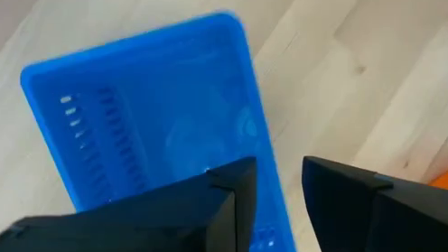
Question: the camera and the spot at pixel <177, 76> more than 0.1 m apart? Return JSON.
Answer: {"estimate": true}

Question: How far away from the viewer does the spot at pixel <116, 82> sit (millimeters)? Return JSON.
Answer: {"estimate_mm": 227}

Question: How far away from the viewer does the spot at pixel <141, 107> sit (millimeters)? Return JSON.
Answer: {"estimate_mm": 235}

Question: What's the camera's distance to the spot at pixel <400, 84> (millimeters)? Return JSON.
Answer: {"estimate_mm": 290}

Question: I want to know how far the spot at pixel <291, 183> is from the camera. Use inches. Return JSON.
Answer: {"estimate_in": 10.8}

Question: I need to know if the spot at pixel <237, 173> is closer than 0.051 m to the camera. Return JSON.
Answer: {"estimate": false}

